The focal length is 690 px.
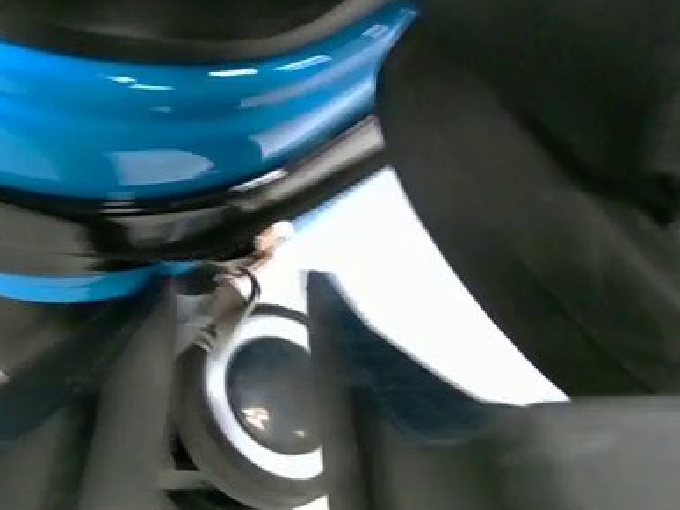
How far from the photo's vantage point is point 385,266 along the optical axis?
279 mm

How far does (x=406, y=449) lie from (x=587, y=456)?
0.012 m

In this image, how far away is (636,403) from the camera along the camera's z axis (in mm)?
36

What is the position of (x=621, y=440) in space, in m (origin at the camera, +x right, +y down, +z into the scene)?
(0.013, 0.009, 0.035)

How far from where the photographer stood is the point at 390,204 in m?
0.294

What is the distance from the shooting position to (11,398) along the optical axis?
0.076 metres

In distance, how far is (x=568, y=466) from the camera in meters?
0.034

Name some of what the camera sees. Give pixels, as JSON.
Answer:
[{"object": "blue shell", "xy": [53, 113]}, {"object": "wheel", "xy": [262, 400]}]

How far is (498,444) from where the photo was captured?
0.114 feet

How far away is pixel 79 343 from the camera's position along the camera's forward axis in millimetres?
97

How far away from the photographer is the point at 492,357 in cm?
28.0

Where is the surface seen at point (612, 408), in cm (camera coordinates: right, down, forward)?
(1.3, 0.7, 3.6)
